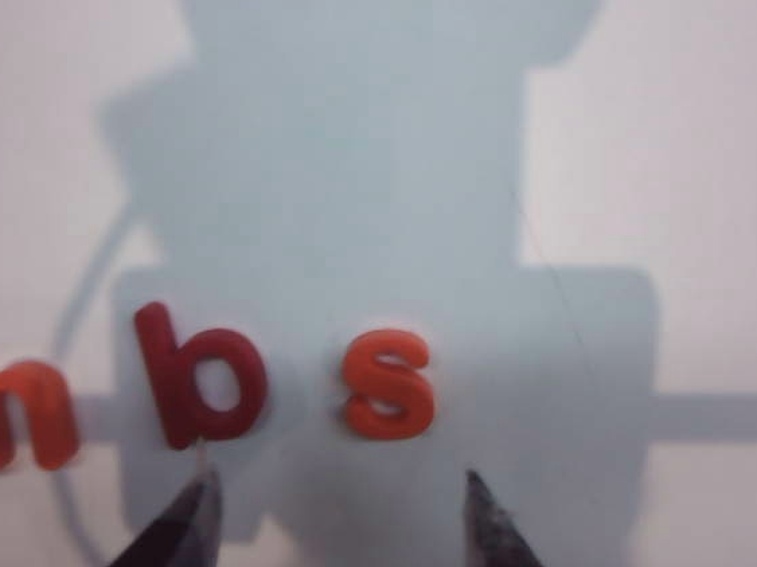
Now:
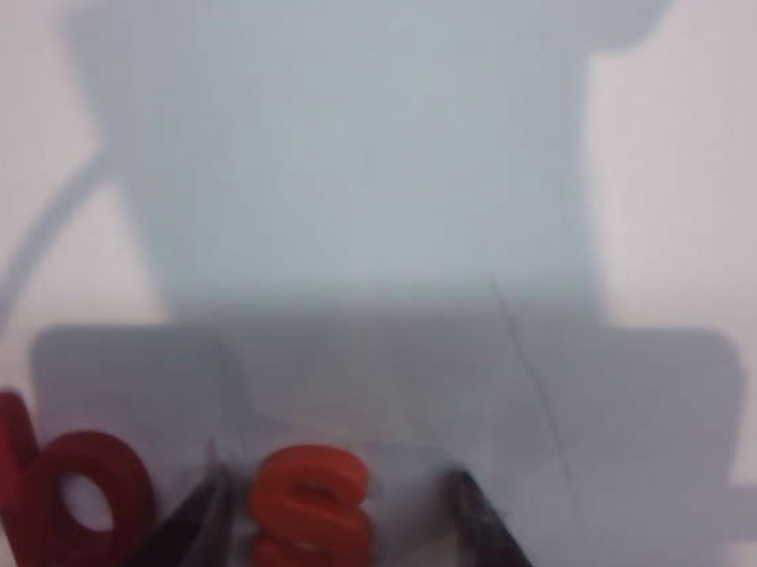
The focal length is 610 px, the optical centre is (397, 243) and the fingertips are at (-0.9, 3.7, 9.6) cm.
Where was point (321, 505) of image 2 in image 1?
[396, 370]
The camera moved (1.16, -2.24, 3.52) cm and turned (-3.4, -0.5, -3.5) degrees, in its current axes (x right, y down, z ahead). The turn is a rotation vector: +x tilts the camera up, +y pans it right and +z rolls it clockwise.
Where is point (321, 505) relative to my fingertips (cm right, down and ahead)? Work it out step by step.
Match in image 1: (396, 370)
Lens distortion: small
Corrected for the turn = (396, 370) rotated by (3.4, 0.5, 3.5) degrees = (395, 333)
Parallax in y = 333 - 505 = -172 px
Pixels from centre = 333 - 243 = 90 px
Depth = (focal length * move down - pixels from centre * move ahead) / parallax = (610 * (-2.24) - 90 * 3.52) / (-172) = (-1366.4 - 316.8) / (-172) = -1683.2 / (-172) = 9.8 cm
Right of the camera = (x - centre x) * depth / focal length = (321 - 397) * 9.8 / 610 = -1.2 cm
Down from the camera = (y - centre y) * depth / focal length = (505 - 243) * 9.8 / 610 = 4.2 cm
Offset = (right, down, depth) - fingertips = (-1.2, 4.2, 9.8) - (-0.9, 3.7, 9.6) = (-0.3, 0.5, 0.2) cm
Between the fingers? yes
